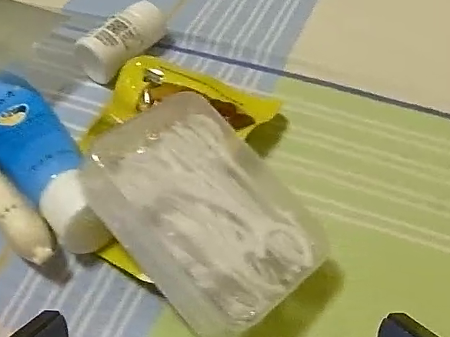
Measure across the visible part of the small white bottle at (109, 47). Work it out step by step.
True size ≈ 5.3 cm
Endpoints: (83, 70), (157, 7)
Size in the image = √((157 - 83)² + (70 - 7)²) = 97 px
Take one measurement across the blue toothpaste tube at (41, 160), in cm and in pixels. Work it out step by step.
True size ≈ 3.2 cm
Endpoints: (14, 182), (72, 138)
Size in the image = √((72 - 14)² + (182 - 138)²) = 73 px
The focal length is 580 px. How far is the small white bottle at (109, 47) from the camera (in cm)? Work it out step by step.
Distance from the camera = focal length · true size / size in the image = 580 · 5.3 / 97 = 31.7 cm
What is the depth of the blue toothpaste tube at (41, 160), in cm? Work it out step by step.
Distance from the camera = focal length · true size / size in the image = 580 · 3.2 / 73 = 25.4 cm
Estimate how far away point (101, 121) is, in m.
0.264
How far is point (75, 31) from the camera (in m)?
0.285
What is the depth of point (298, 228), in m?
0.203
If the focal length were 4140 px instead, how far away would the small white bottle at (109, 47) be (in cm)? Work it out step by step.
Distance from the camera = focal length · true size / size in the image = 4140 · 5.3 / 97 = 226.2 cm
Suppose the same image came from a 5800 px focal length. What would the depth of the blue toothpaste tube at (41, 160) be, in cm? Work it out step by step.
Distance from the camera = focal length · true size / size in the image = 5800 · 3.2 / 73 = 254.2 cm
